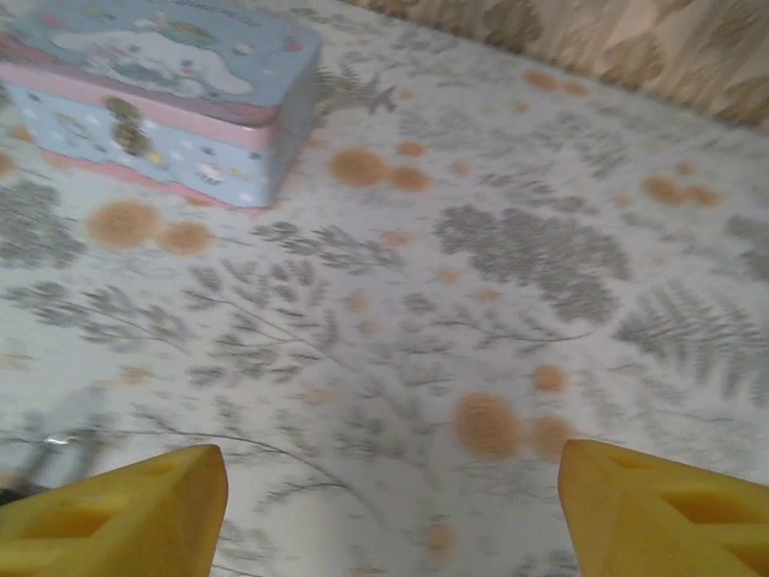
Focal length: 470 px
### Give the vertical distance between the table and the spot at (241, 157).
Around 5.0 centimeters.

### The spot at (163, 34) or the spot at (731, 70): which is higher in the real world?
The spot at (163, 34).

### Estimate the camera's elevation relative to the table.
Around 24.8 centimeters.

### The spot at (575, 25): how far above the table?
Around 4.3 centimeters.

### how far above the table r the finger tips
Around 15.3 centimeters.

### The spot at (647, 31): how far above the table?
Around 5.8 centimeters.

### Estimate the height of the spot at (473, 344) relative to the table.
Around 0.0 centimeters.

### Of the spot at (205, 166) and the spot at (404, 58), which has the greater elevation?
The spot at (205, 166).

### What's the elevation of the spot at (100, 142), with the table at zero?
Around 2.9 centimeters.

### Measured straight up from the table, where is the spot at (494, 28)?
Around 1.5 centimeters.

